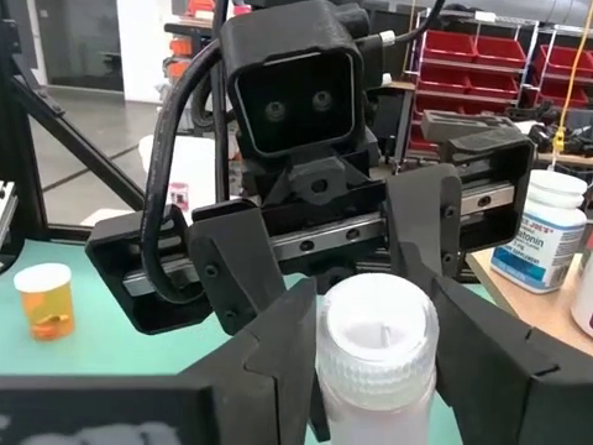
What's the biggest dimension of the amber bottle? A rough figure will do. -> 8 centimetres
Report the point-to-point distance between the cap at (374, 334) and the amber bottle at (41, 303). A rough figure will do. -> 41 centimetres
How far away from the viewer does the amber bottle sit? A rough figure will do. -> 38 centimetres
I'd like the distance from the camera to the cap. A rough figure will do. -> 10 centimetres
